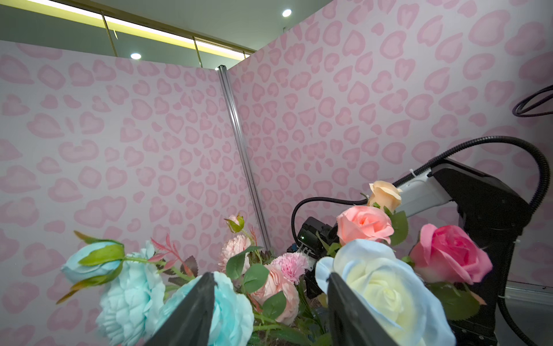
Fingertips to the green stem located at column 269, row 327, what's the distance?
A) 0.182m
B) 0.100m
A) 0.182m

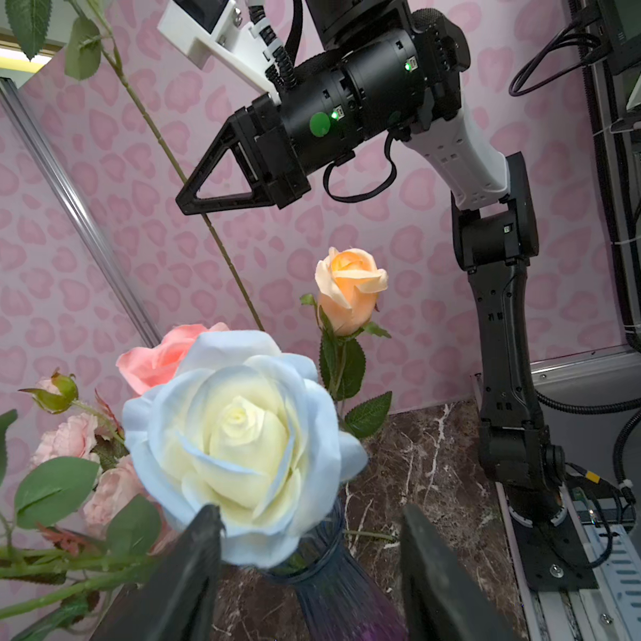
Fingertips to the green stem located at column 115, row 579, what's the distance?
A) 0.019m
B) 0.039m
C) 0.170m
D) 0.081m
C) 0.170m

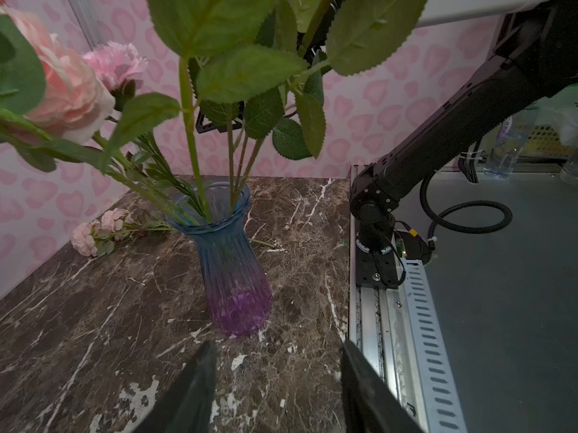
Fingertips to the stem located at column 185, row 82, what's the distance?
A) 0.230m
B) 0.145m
B) 0.145m

